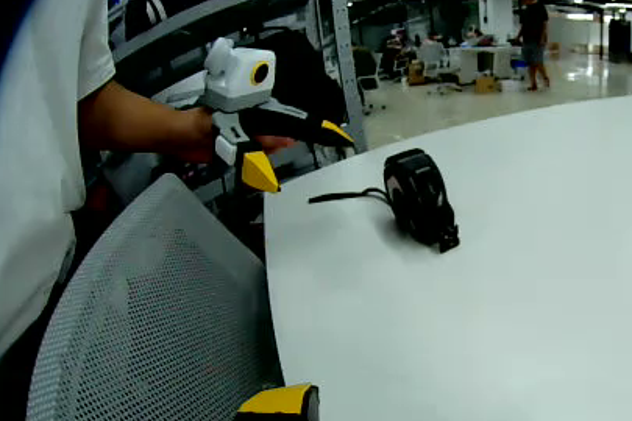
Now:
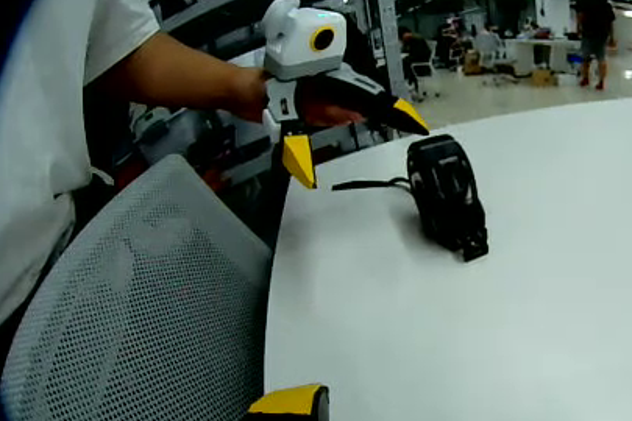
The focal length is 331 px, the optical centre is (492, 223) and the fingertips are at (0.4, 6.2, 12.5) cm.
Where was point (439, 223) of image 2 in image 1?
[416, 223]
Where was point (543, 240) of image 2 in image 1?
[506, 235]
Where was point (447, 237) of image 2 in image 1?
[423, 235]
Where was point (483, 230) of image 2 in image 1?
[453, 227]
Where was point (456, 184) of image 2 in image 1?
[431, 190]
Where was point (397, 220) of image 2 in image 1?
[374, 226]
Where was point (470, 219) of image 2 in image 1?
[443, 219]
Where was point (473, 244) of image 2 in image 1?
[446, 237]
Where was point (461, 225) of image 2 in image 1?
[436, 224]
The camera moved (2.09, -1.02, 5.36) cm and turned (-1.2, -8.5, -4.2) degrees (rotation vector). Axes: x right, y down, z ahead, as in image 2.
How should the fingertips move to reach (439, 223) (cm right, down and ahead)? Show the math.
Same point in image 1: (416, 223)
Lens distortion: small
Corrected for the turn = (416, 223) rotated by (1.2, 8.5, 4.2) degrees = (467, 212)
Disparity in x = 467 - 439 = 28 px
Pixels from centre = 467 - 492 = -25 px
Depth = (focal length * move right - pixels from centre * move ahead) / disparity = (331 * 2.09 - (-25) * 5.36) / 28 = (691.79 - (-134)) / 28 = 825.79 / 28 = 29.5 cm
Right of the camera = (x - centre x) * depth / focal length = (439 - 492) * 29.5 / 331 = -4.7 cm
Down from the camera = (y - centre y) * depth / focal length = (223 - 223) * 29.5 / 331 = 0.0 cm
From the fingertips = (right, down, depth) - fingertips = (-4.7, 0.0, 29.5) - (0.4, 6.2, 12.5) = (-5.1, -6.2, 17.0) cm
Between the fingers? no
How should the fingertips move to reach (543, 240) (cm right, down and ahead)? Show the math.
Same point in image 1: (506, 235)
Lens distortion: small
Corrected for the turn = (506, 235) rotated by (1.2, 8.5, 4.2) degrees = (555, 231)
Disparity in x = 555 - 543 = 12 px
Pixels from centre = 555 - 492 = 63 px
Depth = (focal length * move right - pixels from centre * move ahead) / disparity = (331 * 2.09 - 63 * 5.36) / 12 = (691.79 - 337.68) / 12 = 354.11 / 12 = 29.5 cm
Right of the camera = (x - centre x) * depth / focal length = (543 - 492) * 29.5 / 331 = 4.5 cm
Down from the camera = (y - centre y) * depth / focal length = (240 - 223) * 29.5 / 331 = 1.5 cm
From the fingertips = (right, down, depth) - fingertips = (4.5, 1.5, 29.5) - (0.4, 6.2, 12.5) = (4.1, -4.7, 17.0) cm
Between the fingers? no
